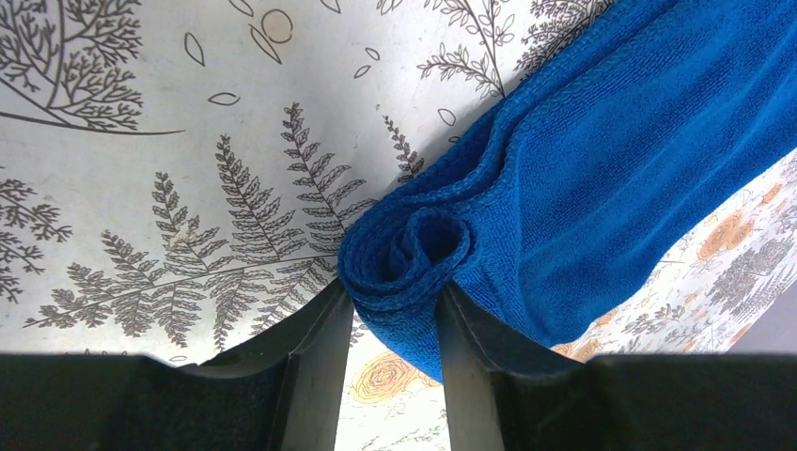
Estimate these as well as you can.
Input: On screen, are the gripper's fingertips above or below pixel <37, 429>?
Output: Above
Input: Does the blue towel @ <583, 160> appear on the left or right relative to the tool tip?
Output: Right
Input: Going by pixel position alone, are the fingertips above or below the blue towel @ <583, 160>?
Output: Below
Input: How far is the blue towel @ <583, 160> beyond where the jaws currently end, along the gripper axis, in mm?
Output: About 45 millimetres
